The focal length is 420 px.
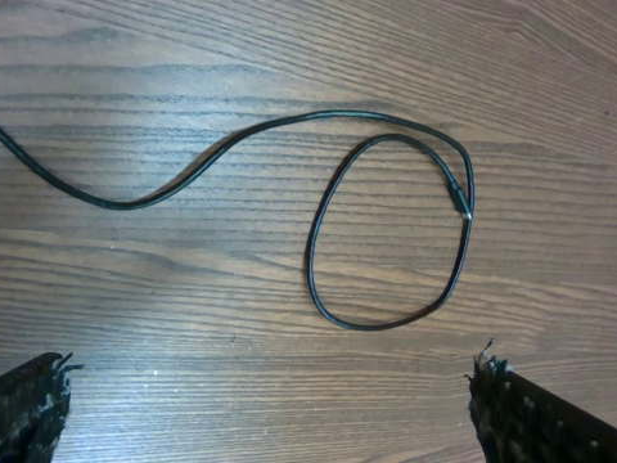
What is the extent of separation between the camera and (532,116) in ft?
1.23

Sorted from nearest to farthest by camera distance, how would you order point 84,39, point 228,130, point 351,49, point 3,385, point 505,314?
1. point 3,385
2. point 84,39
3. point 228,130
4. point 351,49
5. point 505,314

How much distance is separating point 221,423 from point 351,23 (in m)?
0.29

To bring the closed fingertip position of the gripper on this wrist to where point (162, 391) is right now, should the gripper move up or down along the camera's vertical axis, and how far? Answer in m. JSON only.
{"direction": "down", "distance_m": 0.072}

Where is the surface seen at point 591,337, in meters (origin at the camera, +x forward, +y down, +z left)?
(0.463, 0.113, -0.300)

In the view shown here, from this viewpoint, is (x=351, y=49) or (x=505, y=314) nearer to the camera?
(x=351, y=49)

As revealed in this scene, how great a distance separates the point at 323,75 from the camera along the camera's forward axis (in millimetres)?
284

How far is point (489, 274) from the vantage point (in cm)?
38.2

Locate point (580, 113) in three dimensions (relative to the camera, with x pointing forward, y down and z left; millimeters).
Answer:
(399, -108, -248)

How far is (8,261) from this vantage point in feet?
0.72

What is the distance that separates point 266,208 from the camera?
28.1cm

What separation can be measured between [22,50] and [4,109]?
0.03m

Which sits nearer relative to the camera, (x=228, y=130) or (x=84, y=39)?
(x=84, y=39)

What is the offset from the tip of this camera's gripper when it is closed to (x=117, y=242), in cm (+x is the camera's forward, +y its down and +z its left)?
(14.8, -2.7, 10.7)

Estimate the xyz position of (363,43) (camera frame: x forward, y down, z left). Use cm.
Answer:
(29.4, -13.1, -3.8)

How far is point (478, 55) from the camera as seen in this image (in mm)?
339

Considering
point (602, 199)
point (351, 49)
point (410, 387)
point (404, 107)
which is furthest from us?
point (602, 199)

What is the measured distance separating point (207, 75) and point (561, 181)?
13.20 inches

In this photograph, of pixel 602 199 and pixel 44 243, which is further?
pixel 602 199

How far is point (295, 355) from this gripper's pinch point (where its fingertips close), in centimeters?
22.2

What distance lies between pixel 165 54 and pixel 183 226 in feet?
0.34

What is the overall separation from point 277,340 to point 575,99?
13.47 inches

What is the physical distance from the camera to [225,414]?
0.29m

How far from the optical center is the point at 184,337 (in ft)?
0.89

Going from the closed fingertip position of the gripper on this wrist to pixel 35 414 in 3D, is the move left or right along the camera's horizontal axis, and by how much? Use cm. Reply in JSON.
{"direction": "left", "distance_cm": 4.6}

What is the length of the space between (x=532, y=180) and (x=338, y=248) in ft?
0.66

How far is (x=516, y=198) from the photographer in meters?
0.38
